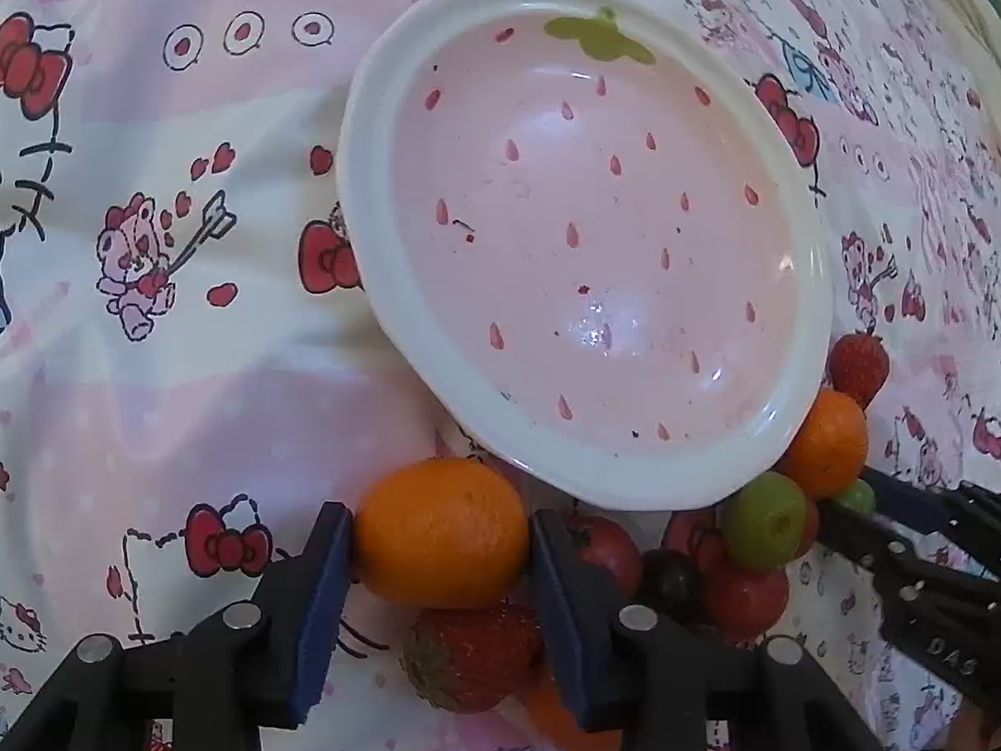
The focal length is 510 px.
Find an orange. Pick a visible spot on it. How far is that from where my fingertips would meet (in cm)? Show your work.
Where the fingertips would meet: at (436, 524), depth ≈ 13.1 cm
Orange: at (441, 530), depth ≈ 10.3 cm
Forward = object depth - fingertip depth = 10.3 - 13.1 = -2.8 cm
Right of the fingertips ≈ 0.1 cm
Down from the fingertips ≈ -0.6 cm
Straight-line distance = sqrt(forward^2 + right^2 + down^2) = sqrt((-2.8)^2 + 0.1^2 + (-0.6)^2) = 2.9 cm
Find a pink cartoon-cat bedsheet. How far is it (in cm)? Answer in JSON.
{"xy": [73, 325], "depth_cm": 11.4}
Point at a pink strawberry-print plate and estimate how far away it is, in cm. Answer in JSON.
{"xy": [583, 228], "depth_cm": 16.7}
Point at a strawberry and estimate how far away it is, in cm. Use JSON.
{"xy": [464, 661], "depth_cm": 11.2}
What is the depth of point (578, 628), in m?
0.076
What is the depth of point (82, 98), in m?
0.110
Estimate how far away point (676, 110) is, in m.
0.177
